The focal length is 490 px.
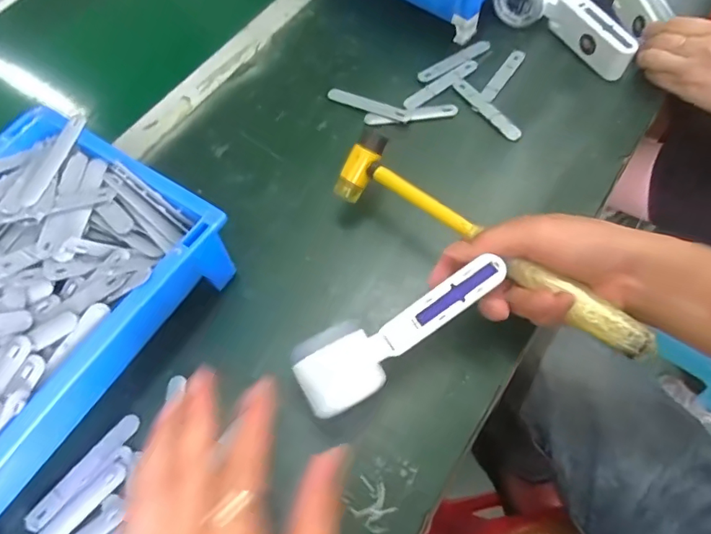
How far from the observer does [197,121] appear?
0.51 metres

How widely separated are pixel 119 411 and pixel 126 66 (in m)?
2.11

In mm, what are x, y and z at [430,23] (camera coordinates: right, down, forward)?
(85, -275, 546)

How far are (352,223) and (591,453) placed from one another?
325 millimetres

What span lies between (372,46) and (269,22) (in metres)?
0.13

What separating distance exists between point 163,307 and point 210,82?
27.0 centimetres

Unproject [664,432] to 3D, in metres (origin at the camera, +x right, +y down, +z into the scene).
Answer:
(0.289, 0.154, 0.465)

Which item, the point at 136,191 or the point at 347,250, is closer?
the point at 136,191

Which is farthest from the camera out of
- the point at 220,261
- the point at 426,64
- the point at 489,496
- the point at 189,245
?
the point at 489,496

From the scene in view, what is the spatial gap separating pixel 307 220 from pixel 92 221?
0.576ft

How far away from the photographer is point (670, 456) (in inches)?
18.02

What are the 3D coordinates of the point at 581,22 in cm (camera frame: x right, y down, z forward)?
(23.3, -25.2, 49.9)

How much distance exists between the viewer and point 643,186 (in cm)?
70.3

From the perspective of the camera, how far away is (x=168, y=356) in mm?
406

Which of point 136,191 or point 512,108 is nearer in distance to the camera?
point 136,191

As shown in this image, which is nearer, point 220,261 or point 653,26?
point 220,261

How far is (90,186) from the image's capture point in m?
0.38

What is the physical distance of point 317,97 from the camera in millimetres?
525

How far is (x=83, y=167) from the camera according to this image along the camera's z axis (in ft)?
1.29

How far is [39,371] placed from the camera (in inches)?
12.74

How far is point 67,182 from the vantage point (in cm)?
38.5

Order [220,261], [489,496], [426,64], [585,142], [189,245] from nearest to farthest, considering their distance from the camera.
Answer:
[189,245], [220,261], [585,142], [426,64], [489,496]

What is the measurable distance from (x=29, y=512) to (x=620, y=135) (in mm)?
593
